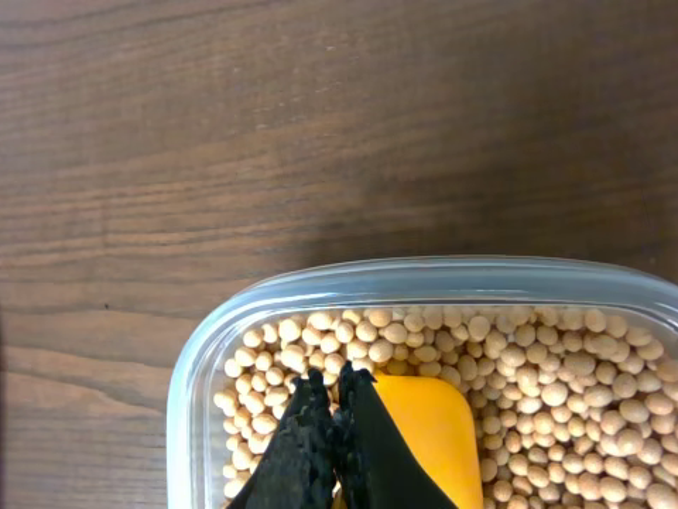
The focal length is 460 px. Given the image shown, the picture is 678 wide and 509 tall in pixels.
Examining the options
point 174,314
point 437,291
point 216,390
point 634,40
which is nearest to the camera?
point 437,291

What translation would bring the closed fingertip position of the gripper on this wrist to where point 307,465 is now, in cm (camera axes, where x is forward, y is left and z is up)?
(-2.8, 0.1, 0.4)

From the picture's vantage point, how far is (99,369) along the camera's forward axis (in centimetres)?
22.6

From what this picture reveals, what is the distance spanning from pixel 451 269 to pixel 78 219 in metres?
0.201

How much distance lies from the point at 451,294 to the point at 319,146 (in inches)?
4.30

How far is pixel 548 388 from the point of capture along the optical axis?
140 mm

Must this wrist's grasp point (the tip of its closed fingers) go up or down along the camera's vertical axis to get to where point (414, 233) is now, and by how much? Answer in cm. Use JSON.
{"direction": "up", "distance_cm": 4.3}

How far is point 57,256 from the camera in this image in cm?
23.6

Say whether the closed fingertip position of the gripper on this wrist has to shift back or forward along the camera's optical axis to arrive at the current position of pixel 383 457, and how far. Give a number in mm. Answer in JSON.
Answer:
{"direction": "back", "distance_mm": 31}

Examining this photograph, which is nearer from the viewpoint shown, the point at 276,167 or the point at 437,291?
the point at 437,291

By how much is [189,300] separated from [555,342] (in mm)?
157

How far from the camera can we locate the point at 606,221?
0.182 m

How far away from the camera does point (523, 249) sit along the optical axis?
18.8 centimetres

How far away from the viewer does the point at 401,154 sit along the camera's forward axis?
0.200m

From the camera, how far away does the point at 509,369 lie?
0.475 feet

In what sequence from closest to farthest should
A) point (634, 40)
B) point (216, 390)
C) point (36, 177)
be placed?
point (216, 390) → point (634, 40) → point (36, 177)

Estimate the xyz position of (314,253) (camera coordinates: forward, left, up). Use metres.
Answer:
(0.206, 0.011, 0.000)

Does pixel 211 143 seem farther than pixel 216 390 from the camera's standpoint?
Yes

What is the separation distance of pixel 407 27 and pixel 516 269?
13.4cm

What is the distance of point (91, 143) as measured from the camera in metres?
0.235

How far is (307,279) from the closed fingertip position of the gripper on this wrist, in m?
0.047

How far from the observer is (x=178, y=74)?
8.89 inches

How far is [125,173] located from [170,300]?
7.0cm

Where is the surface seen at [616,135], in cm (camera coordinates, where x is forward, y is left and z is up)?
(18.3, -10.9, 4.7)

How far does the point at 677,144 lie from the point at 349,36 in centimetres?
14.0

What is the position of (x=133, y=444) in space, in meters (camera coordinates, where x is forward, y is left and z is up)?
(0.220, 0.101, -0.093)

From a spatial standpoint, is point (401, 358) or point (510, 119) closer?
point (401, 358)
